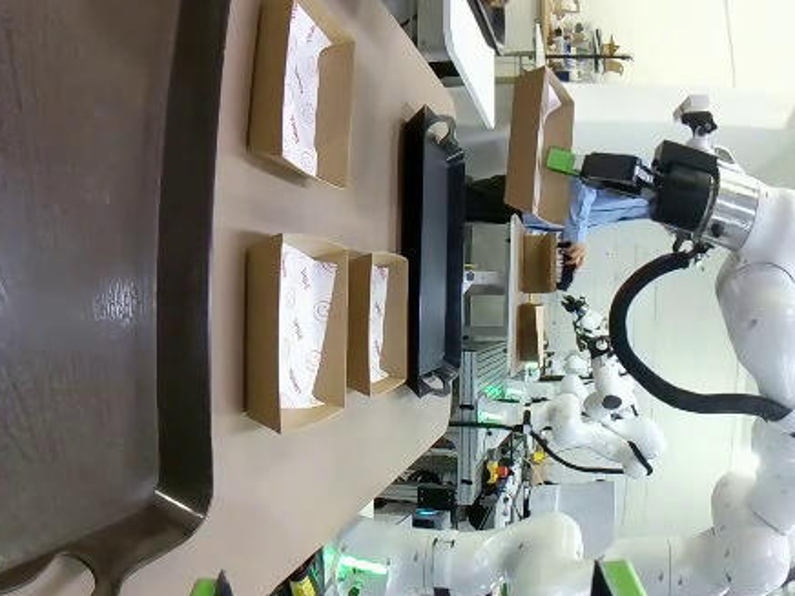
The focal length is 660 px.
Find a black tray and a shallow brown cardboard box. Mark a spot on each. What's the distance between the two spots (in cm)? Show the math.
Black tray: at (422, 203), depth ~ 84.0 cm
Shallow brown cardboard box: at (394, 354), depth ~ 78.2 cm
Difference across the image ~ 19.9 cm
Depth difference = 84.0 - 78.2 = 5.8 cm
Total distance = sqrt(difference across the image**2 + depth difference**2) = sqrt(19.9**2 + 5.8**2) = 20.7 cm
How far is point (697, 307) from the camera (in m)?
4.524
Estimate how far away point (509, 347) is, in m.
2.632
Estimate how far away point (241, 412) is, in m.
0.456
